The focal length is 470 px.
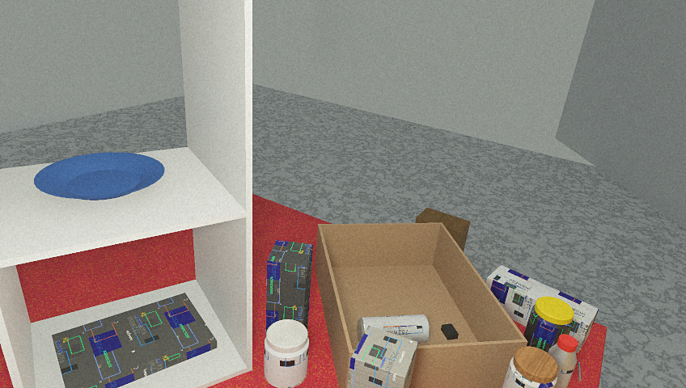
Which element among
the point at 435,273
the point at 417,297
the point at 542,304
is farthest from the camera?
the point at 435,273

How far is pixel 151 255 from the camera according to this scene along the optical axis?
1.11 m

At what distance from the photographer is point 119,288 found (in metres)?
0.99

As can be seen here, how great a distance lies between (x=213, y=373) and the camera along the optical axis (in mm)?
799

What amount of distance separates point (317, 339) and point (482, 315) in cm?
32.4

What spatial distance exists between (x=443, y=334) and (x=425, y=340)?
0.221 feet

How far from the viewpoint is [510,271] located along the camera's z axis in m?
1.05

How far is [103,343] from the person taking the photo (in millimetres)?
817

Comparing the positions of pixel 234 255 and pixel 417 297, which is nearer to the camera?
pixel 234 255

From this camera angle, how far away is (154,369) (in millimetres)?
787

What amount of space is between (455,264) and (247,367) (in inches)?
19.36

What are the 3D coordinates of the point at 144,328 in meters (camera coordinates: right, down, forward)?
(-0.363, 0.246, 0.859)

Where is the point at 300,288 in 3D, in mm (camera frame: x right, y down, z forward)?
(-73, 162, 803)

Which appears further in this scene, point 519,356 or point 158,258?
point 158,258

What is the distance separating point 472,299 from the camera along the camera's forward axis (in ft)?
3.15

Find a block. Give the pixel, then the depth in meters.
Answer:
(449, 331), 0.932 meters

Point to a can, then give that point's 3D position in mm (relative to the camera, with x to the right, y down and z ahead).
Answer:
(398, 326), at (104, 249, 883)

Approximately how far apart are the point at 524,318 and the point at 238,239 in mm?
631

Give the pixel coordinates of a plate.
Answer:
(99, 175)

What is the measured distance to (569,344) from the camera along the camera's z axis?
786 millimetres

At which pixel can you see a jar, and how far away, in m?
(548, 322), 0.871 m
